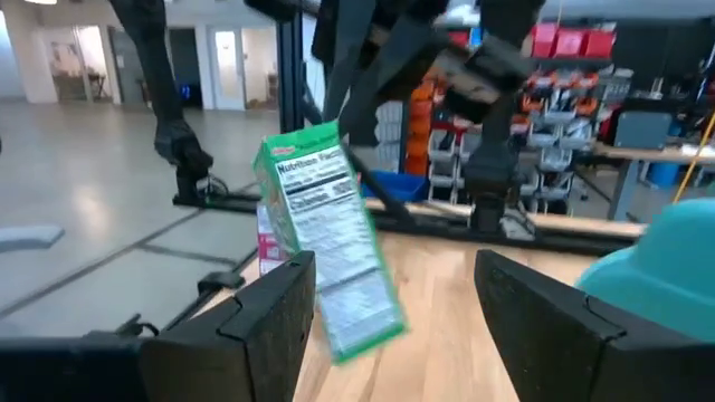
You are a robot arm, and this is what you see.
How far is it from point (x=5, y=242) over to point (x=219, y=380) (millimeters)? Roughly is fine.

984 mm

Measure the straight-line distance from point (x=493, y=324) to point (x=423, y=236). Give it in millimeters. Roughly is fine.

570 mm

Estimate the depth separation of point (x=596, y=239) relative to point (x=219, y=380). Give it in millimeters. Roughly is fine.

566 mm

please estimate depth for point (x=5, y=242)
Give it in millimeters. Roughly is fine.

732 mm

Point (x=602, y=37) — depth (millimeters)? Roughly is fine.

1831 mm

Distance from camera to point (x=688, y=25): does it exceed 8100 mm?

no

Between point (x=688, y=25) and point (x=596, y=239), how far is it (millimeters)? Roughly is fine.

4646 mm

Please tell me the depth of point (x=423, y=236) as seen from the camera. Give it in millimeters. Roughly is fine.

657 mm

